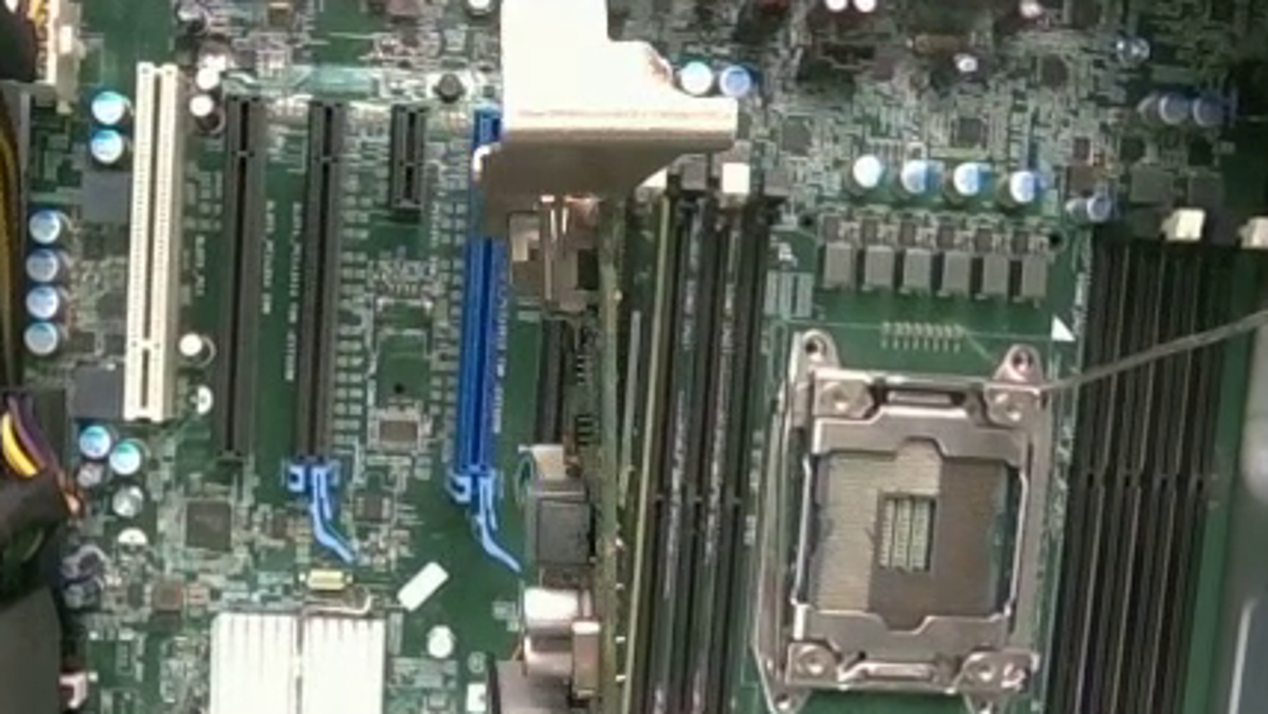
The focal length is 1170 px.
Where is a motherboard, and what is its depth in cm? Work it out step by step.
Location: (756, 410)
Endpoints: (60, 397), (1236, 428)
Apparent span = sqrt((1236 - 60)^2 + (428 - 397)^2) = 1176 px
Real span ≈ 30.9 cm
Distance from the camera = focal length * real span / apparent span = 1170 * 30.9 / 1176 = 30.7 cm
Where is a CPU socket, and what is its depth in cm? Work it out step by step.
Location: (908, 484)
Endpoints: (892, 692), (911, 376)
Apparent span = sqrt((911 - 892)^2 + (692 - 376)^2) = 317 px
Real span ≈ 8.4 cm
Distance from the camera = focal length * real span / apparent span = 1170 * 8.4 / 317 = 31.0 cm
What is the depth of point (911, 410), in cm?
30.2
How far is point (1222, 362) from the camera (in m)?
0.31
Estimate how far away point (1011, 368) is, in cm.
30.5
